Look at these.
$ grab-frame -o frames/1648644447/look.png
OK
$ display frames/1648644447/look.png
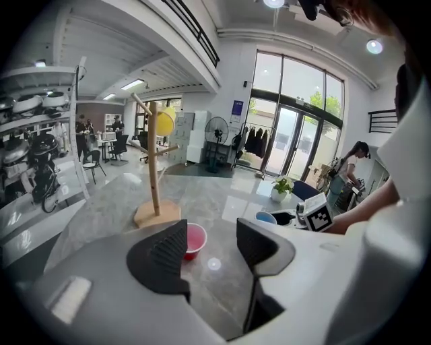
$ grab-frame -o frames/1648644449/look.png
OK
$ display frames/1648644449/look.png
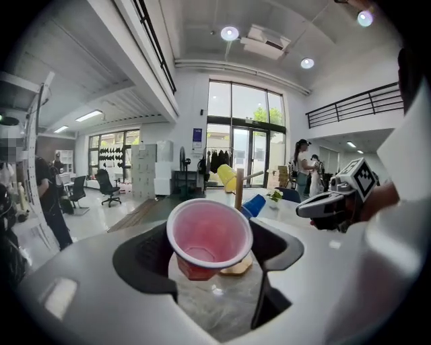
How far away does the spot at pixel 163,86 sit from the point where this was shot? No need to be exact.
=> ~1.70 metres
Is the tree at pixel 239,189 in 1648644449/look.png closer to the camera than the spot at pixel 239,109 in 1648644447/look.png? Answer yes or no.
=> Yes
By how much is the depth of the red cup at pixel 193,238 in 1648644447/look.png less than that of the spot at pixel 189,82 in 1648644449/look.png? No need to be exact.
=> 2.89 metres
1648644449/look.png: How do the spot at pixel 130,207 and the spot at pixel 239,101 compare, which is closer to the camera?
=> The spot at pixel 130,207
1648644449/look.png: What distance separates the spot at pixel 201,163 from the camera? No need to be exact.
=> ~3.36 metres
